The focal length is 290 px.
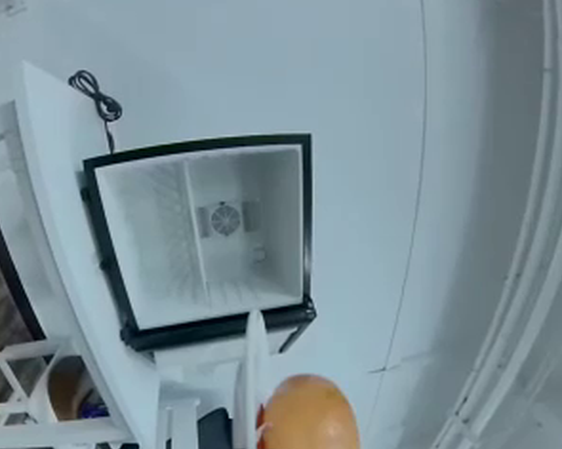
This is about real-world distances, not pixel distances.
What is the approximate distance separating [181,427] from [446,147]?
1871 millimetres

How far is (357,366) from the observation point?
1726 mm

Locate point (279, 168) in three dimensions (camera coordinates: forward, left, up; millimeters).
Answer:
(723, 4, 137)

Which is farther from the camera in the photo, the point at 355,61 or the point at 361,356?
the point at 361,356

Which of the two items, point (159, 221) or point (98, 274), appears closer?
point (98, 274)

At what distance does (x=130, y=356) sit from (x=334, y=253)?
1.09 metres

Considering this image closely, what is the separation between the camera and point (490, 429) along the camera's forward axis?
1646 mm

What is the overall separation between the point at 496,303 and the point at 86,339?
247.6 centimetres

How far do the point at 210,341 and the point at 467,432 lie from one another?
2279 millimetres

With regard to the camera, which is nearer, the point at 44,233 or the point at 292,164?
the point at 44,233

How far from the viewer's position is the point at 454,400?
6.620ft

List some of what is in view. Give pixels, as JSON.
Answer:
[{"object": "food", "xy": [307, 417]}]

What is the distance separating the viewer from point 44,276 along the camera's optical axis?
101.0cm

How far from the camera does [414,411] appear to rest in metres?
2.09

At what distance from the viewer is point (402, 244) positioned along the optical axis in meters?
1.58

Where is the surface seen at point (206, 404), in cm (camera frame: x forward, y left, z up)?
(129.1, 39.7, -94.8)

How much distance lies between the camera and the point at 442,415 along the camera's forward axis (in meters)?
2.16

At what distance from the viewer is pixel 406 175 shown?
4.868 ft
